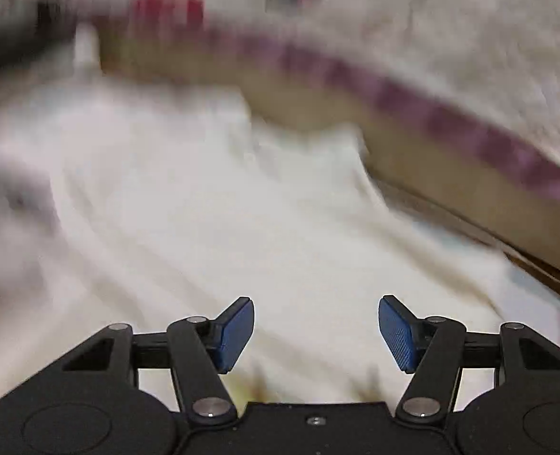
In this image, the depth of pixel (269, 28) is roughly 368 millimeters.
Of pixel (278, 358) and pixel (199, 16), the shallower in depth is pixel (278, 358).
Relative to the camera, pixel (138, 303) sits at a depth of 219 millimeters.
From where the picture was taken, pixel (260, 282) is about 244 millimeters away.
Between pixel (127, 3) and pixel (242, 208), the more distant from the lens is pixel (127, 3).
